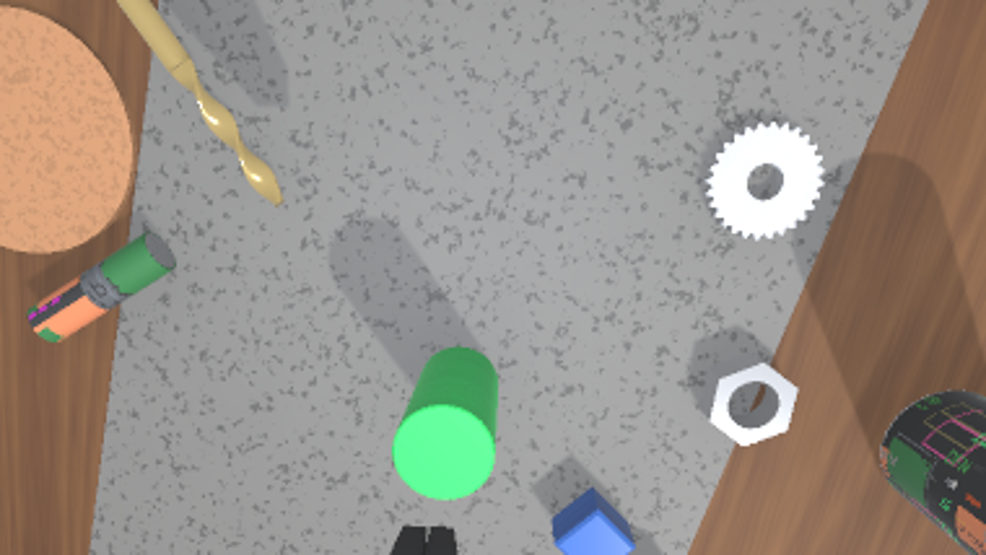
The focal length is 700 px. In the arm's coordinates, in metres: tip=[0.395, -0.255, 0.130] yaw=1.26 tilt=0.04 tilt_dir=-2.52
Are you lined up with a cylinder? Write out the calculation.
Cylinder: pixel (450, 426)
Going straight down, the gripper lands at: (453, 431)
Offset right in the picture ≈ -0.002 m
Offset up in the picture ≈ 0.002 m
Picture right, in the arm's axes = (cos(yaw), sin(yaw)) = (cos(1.26), sin(1.26)) = (0.306, 0.952)
Picture up, in the arm's axes = (-sin(yaw), cos(yaw)) = (-0.952, 0.306)
Move = offset right × picture right + offset up × picture up = -0.002 × (0.306, 0.952) + 0.002 × (-0.952, 0.306) = (-0.003, -0.001) m
Target = tip + move = (0.395, -0.255) + (-0.003, -0.001) = (0.392, -0.256) m
Length of the move = √((-0.003)² + (-0.001)²) = 0.003 m
Lined up (within 0.02 m)? 0.003 < 0.02, so yes
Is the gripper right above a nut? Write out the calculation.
Nut: pixel (764, 413)
Going straight down, the gripper lands at: (453, 431)
Offset right in the picture ≈ 0.127 m
Offset up in the picture ≈ -0.014 m, ignoring height (the point only appears above the landing spot because of the viewpoint)
Picture right, in the arm's axes = (cos(yaw), sin(yaw)) = (cos(1.26), sin(1.26)) = (0.306, 0.952)
Picture up, in the arm's axes = (-sin(yaw), cos(yaw)) = (-0.952, 0.306)
Move = offset right × picture right + offset up × picture up = 0.127 × (0.306, 0.952) + (-0.014) × (-0.952, 0.306) = (0.052, 0.117) m
Target = tip + move = (0.395, -0.255) + (0.052, 0.117) = (0.447, -0.138) m
Length of the move = √(0.052² + 0.117²) = 0.128 m
Lined up (within 0.02 m)? 0.128 ≥ 0.02, so no
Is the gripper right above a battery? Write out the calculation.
Battery: pixel (102, 286)
Going straight down, the gripper lands at: (453, 431)
Offset right in the picture ≈ -0.152 m
Offset up in the picture ≈ 0.034 m
Picture right, in the arm's axes = (cos(yaw), sin(yaw)) = (cos(1.26), sin(1.26)) = (0.306, 0.952)
Picture up, in the arm's axes = (-sin(yaw), cos(yaw)) = (-0.952, 0.306)
Move = offset right × picture right + offset up × picture up = -0.152 × (0.306, 0.952) + 0.034 × (-0.952, 0.306) = (-0.079, -0.134) m
Target = tip + move = (0.395, -0.255) + (-0.079, -0.134) = (0.316, -0.389) m
Length of the move = √((-0.079)² + (-0.134)²) = 0.156 m
Lined up (within 0.02 m)? 0.156 ≥ 0.02, so no
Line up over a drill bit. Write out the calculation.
Drill bit: pixel (177, 60)
Going straight down, the gripper lands at: (453, 431)
Offset right in the picture ≈ -0.114 m
Offset up in the picture ≈ 0.121 m
Picture right, in the arm's axes = (cos(yaw), sin(yaw)) = (cos(1.26), sin(1.26)) = (0.306, 0.952)
Picture up, in the arm's axes = (-sin(yaw), cos(yaw)) = (-0.952, 0.306)
Move = offset right × picture right + offset up × picture up = -0.114 × (0.306, 0.952) + 0.121 × (-0.952, 0.306) = (-0.150, -0.072) m
Target = tip + move = (0.395, -0.255) + (-0.150, -0.072) = (0.245, -0.327) m
Length of the move = √((-0.150)² + (-0.072)²) = 0.166 m
Already lined up (within 0.02 m)? 0.166 ≥ 0.02, so no
